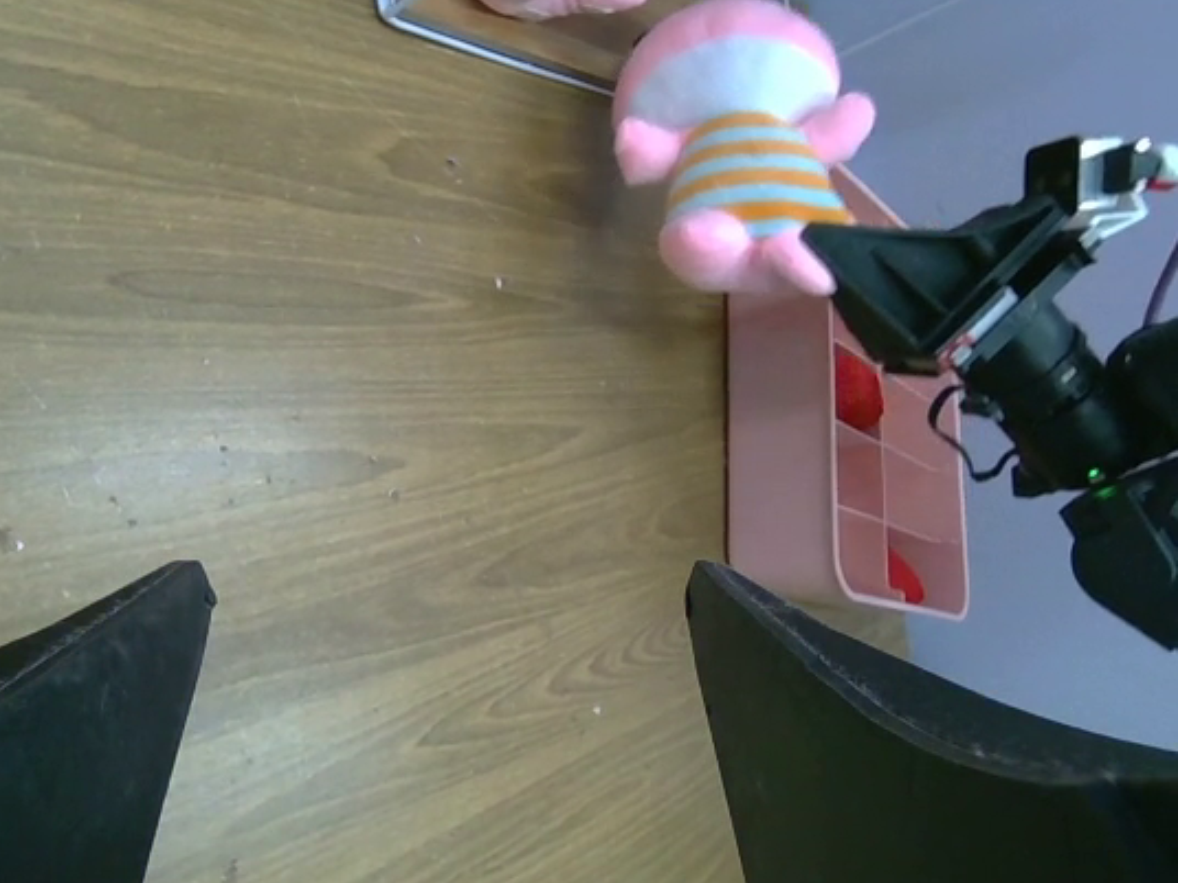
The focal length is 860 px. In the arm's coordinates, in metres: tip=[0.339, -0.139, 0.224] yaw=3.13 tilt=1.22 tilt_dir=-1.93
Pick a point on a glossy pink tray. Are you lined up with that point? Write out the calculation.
Glossy pink tray: pixel (829, 495)
Where the gripper would land if it went straight down: (56, 617)
Error right in the picture ~ 0.421 m
Error up in the picture ~ 0.086 m
Picture right, in the arm's axes = (cos(yaw), sin(yaw)) = (cos(3.13), sin(3.13)) = (-1.000, 0.012)
Picture up, in the arm's axes = (-sin(yaw), cos(yaw)) = (-0.012, -1.000)
Move = error right * picture right + error up * picture up = 0.421 * (-1.000, 0.012) + 0.086 * (-0.012, -1.000) = (-0.422, -0.081) m
Goal = tip + move = (0.339, -0.139) + (-0.422, -0.081) = (-0.083, -0.220) m
Length of the move = sqrt((-0.422)**2 + (-0.081)**2) = 0.430 m
Lined up (within 0.02 m)? 0.430 >= 0.02, so no
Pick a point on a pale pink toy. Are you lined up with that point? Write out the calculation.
Pale pink toy: pixel (730, 110)
Where the gripper would land if it went straight down: (56, 617)
Error right in the picture ~ 0.266 m
Error up in the picture ~ 0.263 m
Picture right, in the arm's axes = (cos(yaw), sin(yaw)) = (cos(3.13), sin(3.13)) = (-1.000, 0.012)
Picture up, in the arm's axes = (-sin(yaw), cos(yaw)) = (-0.012, -1.000)
Move = error right * picture right + error up * picture up = 0.266 * (-1.000, 0.012) + 0.263 * (-0.012, -1.000) = (-0.269, -0.260) m
Goal = tip + move = (0.339, -0.139) + (-0.269, -0.260) = (0.070, -0.399) m
Length of the move = sqrt((-0.269)**2 + (-0.260)**2) = 0.374 m
Lined up (within 0.02 m)? 0.374 >= 0.02, so no
